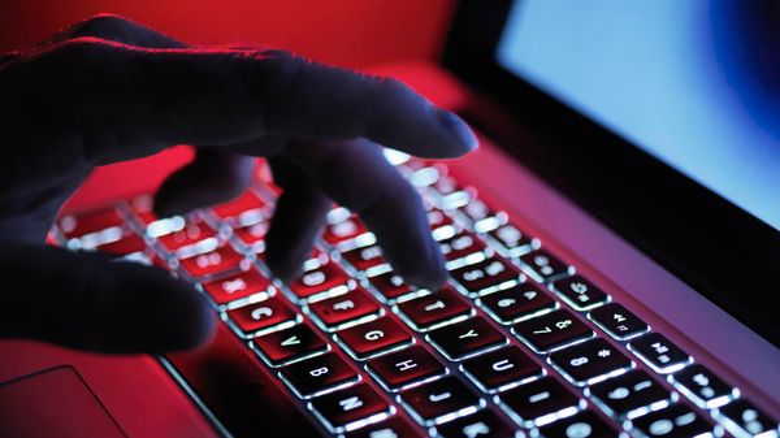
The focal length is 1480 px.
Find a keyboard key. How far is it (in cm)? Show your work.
Location: (502, 369)
Edge pixels: (464, 371), (541, 367)
Span in the image = √((541 − 464)² + (371 − 367)²) = 77 px
True span ≈ 2.0 cm
Distance = focal length × true span / span in the image = 1480 × 2.0 / 77 = 38.4 cm
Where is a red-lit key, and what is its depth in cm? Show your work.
Location: (375, 337)
Edge pixels: (338, 338), (407, 333)
Span in the image = √((407 − 338)² + (338 − 333)²) = 69 px
True span ≈ 1.8 cm
Distance = focal length × true span / span in the image = 1480 × 1.8 / 69 = 38.6 cm
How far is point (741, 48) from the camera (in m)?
0.410
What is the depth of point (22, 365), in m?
0.376
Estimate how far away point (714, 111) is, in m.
0.418
